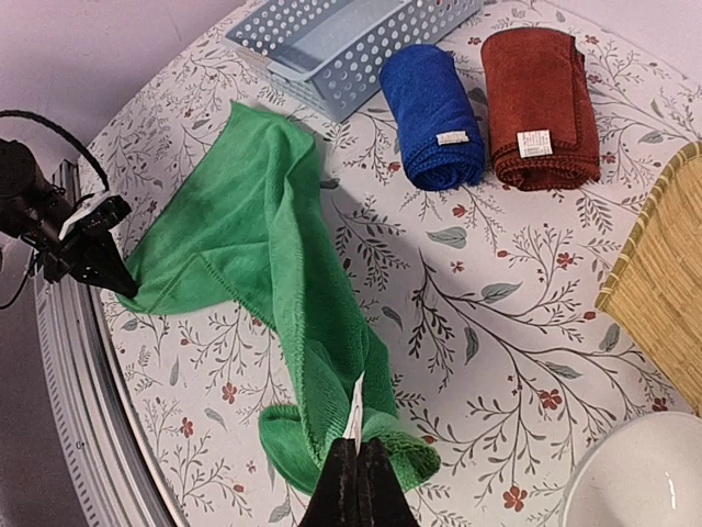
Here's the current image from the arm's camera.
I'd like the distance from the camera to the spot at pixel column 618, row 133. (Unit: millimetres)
About 277 millimetres
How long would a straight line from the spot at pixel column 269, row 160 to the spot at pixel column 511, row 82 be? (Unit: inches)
About 9.4 inches
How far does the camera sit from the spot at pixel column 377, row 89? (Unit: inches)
About 14.8 inches
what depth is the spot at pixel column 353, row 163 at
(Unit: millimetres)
About 356 millimetres
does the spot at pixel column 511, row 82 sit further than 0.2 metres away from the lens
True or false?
True
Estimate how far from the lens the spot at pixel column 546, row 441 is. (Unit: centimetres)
About 21.6 centimetres
